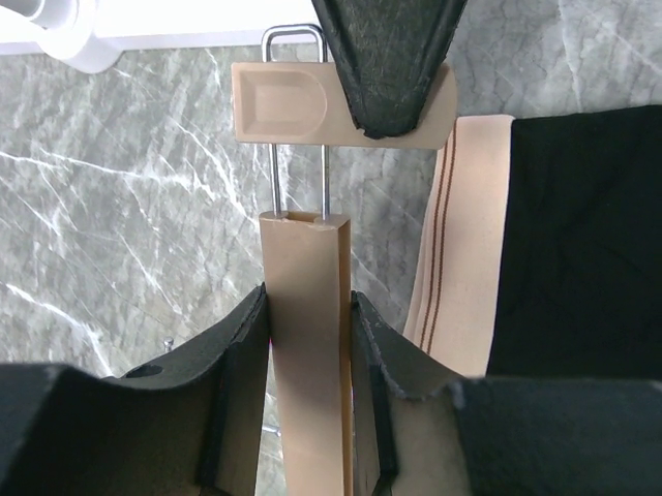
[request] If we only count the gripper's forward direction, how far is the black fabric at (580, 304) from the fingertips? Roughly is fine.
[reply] Roughly 0.01 m.
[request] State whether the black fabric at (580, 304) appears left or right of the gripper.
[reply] Right.
